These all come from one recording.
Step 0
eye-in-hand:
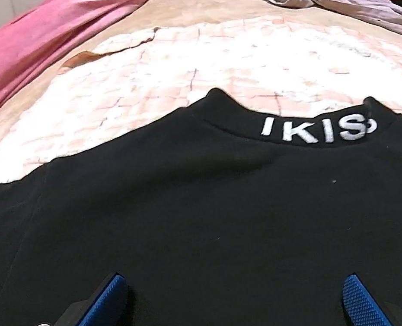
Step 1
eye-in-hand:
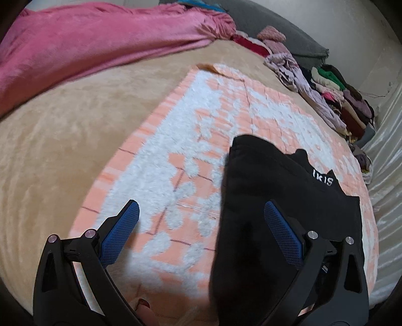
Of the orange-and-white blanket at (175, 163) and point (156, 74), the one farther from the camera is point (156, 74).
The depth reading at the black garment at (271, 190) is 15.9 cm.
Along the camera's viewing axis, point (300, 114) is 42.6 cm out.
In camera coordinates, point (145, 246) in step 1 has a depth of 11.2 cm.
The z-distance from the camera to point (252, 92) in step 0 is 24.0 cm.
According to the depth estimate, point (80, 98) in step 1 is 18.6 cm from the camera.
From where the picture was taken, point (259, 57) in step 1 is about 97.6 cm away.
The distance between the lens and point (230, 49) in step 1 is 76.7 cm.
